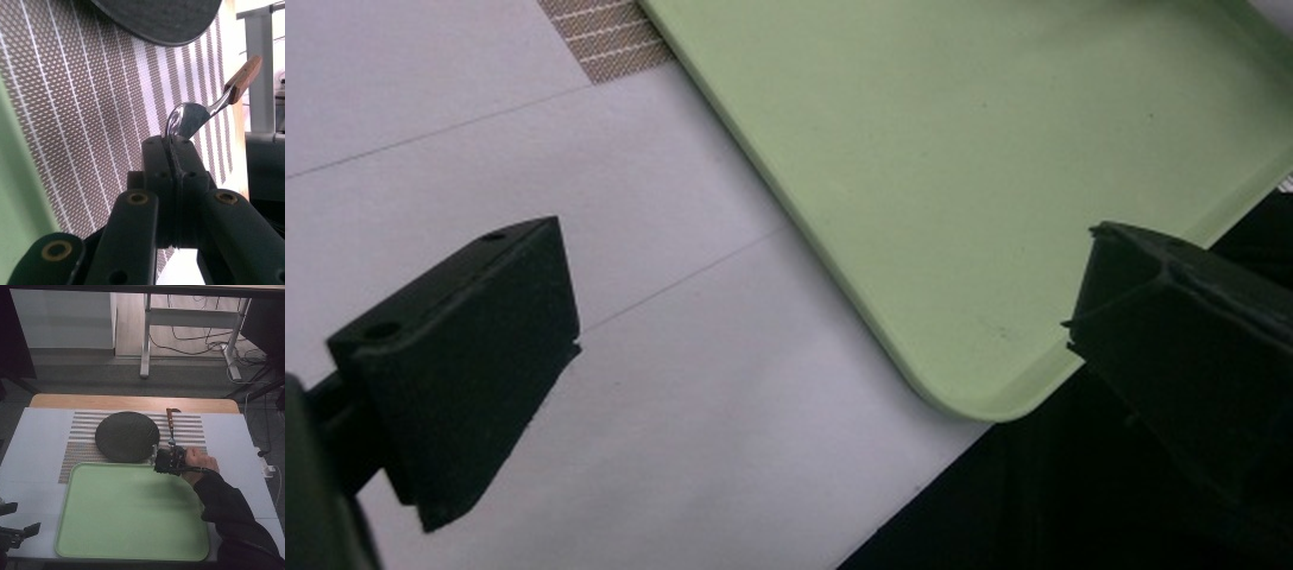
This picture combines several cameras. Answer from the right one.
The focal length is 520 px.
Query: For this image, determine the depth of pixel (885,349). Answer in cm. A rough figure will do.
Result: about 19 cm
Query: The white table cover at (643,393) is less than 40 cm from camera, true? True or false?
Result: true
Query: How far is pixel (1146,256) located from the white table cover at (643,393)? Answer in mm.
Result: about 140 mm
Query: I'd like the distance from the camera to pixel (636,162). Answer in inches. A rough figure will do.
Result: about 8 in
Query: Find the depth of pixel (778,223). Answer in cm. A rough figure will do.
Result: about 20 cm
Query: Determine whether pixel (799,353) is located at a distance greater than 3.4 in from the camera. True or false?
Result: true
